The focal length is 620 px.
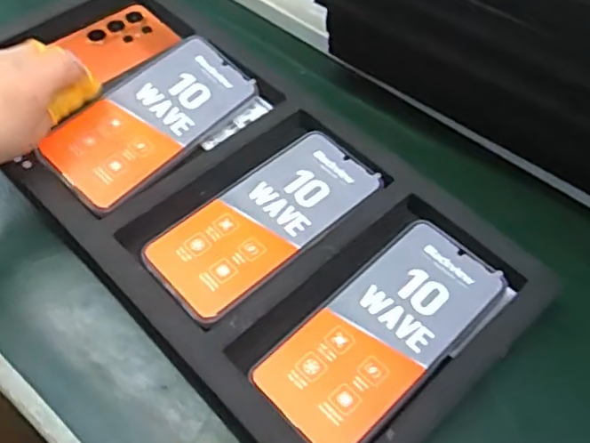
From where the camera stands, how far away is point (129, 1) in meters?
0.58

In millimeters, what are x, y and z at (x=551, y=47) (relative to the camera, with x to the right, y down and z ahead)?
(162, -110, 391)

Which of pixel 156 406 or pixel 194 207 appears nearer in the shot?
pixel 156 406

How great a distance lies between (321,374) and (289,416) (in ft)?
0.11

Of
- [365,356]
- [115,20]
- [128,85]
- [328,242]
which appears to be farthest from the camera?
[115,20]

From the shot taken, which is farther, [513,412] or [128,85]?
[128,85]

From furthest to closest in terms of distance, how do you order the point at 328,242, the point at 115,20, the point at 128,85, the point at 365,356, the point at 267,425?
the point at 115,20
the point at 128,85
the point at 328,242
the point at 365,356
the point at 267,425

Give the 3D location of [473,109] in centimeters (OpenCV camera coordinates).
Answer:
(13.7, -8.6, 47.6)

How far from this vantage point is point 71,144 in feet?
1.52

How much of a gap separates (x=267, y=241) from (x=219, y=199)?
0.05 meters

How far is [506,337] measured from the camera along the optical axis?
0.39 metres

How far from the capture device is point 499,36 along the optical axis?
409 millimetres

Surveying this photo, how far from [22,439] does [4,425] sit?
24mm

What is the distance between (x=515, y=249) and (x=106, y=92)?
333 millimetres

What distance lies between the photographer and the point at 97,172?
0.46m

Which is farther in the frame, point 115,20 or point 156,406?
point 115,20

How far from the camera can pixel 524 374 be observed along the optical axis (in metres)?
0.40

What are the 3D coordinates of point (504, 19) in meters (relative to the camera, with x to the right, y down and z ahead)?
(0.135, -0.130, 0.399)

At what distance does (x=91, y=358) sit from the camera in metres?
0.40

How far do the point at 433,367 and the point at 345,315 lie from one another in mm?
63

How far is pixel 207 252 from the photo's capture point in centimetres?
42.8

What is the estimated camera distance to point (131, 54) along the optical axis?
21.89 inches

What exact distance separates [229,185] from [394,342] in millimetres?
167
